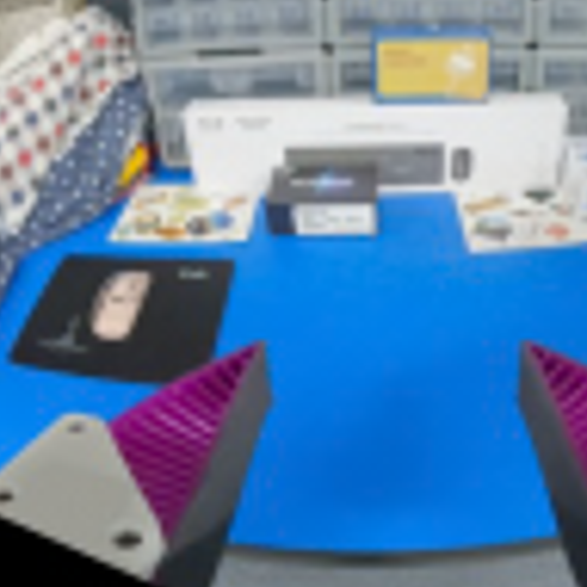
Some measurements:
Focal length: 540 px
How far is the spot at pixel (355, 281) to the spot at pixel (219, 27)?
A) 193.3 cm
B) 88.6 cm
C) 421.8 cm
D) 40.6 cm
D
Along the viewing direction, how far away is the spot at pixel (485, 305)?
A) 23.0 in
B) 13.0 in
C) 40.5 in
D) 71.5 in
A
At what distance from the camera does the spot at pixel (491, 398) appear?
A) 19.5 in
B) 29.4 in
A
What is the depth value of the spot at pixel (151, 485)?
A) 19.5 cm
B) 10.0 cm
B
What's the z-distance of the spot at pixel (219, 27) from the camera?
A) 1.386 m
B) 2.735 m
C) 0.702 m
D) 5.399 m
C
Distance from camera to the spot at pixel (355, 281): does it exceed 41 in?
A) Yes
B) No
B
